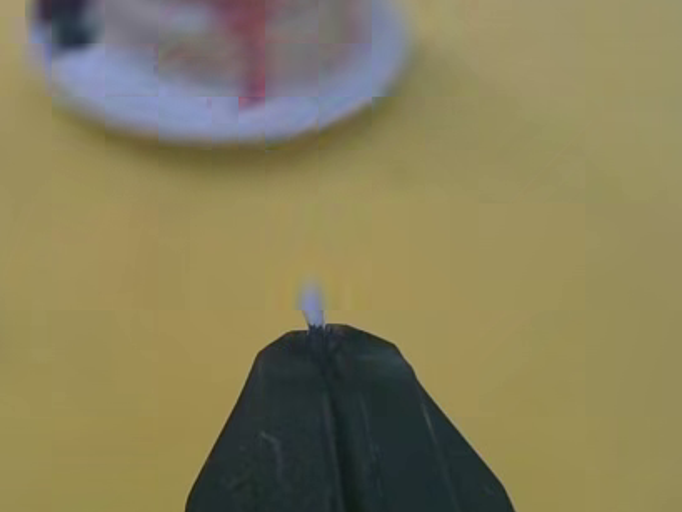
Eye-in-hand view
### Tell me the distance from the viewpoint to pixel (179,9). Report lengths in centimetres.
Somewhere near 16.7 centimetres.

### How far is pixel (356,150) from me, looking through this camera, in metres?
0.191 metres from the camera.

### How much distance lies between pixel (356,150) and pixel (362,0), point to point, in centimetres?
Looks like 4.4 centimetres.

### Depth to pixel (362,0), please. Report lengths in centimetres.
It's roughly 19.3 centimetres from the lens.

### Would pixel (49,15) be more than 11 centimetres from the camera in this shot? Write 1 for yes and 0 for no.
1

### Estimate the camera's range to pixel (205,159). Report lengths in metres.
It's roughly 0.183 metres from the lens.

